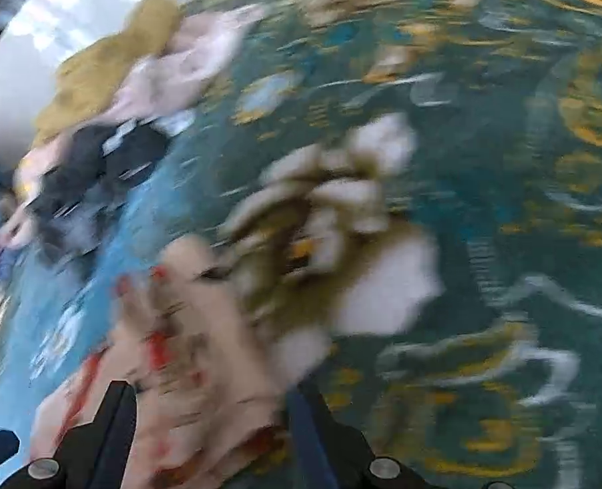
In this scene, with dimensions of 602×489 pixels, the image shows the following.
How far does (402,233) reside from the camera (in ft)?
0.576

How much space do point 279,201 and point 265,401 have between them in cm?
12.7

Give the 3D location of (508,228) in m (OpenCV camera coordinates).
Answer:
(0.080, -0.008, 0.141)

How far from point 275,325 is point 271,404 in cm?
4.6

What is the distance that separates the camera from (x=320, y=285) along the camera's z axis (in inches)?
7.60

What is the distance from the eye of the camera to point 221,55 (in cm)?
46.2

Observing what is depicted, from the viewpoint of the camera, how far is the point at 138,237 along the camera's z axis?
398mm

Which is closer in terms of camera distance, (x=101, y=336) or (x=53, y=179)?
(x=101, y=336)

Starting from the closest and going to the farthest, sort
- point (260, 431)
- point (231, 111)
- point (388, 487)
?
point (388, 487) → point (260, 431) → point (231, 111)

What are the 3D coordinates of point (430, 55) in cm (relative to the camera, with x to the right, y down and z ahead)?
(8.3, -11.4, 22.1)

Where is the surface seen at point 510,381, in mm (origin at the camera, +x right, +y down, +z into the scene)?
(70, 41, 114)

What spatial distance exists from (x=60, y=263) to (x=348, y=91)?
387 mm

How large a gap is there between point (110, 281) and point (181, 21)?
399mm

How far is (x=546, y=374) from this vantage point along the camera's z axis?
0.107 metres

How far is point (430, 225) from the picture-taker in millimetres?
168

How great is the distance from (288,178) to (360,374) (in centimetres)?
14.1

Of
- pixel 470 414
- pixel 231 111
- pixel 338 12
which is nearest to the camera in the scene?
pixel 470 414

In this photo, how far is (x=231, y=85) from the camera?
42.9cm

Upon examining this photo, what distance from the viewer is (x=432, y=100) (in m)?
0.202

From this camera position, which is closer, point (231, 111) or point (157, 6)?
point (231, 111)

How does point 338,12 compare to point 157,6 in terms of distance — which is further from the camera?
point 157,6

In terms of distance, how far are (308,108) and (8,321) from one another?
33.59 inches

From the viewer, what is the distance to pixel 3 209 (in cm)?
110.7
